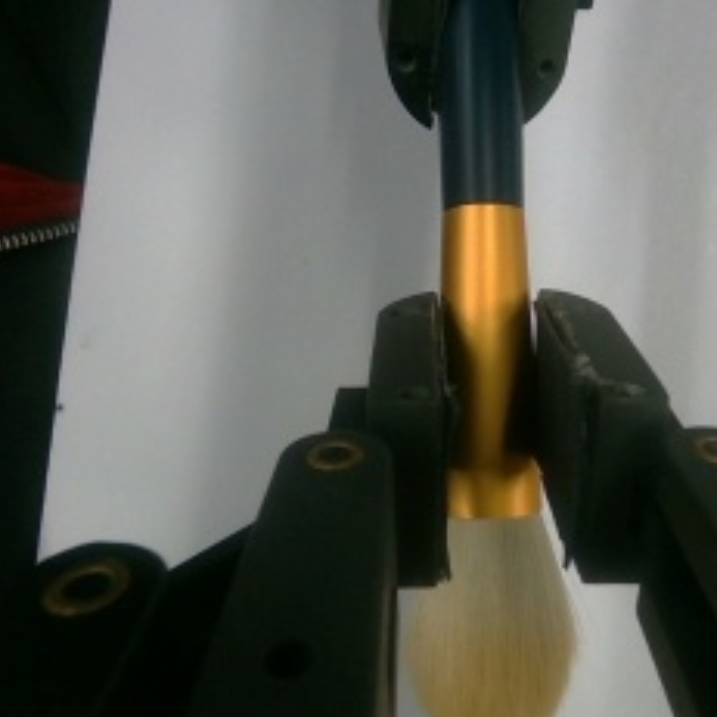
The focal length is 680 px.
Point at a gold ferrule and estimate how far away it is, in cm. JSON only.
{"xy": [482, 243], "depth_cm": 8.6}
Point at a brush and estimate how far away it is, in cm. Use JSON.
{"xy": [488, 634], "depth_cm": 9.0}
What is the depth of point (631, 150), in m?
0.187
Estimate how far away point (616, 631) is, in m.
0.171
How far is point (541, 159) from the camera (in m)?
0.189
